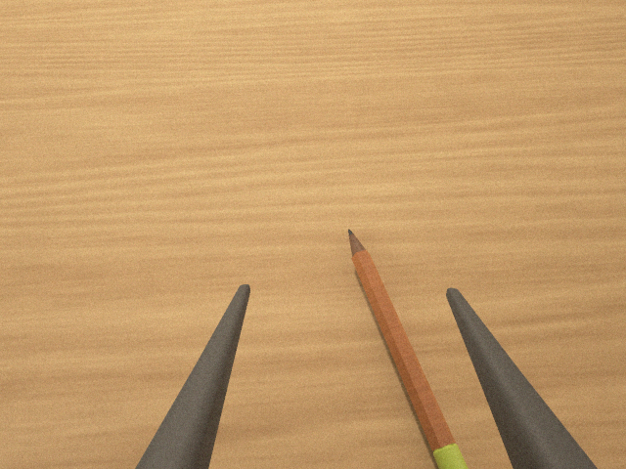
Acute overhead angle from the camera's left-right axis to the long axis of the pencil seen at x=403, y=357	73 degrees
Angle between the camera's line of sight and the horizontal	55 degrees
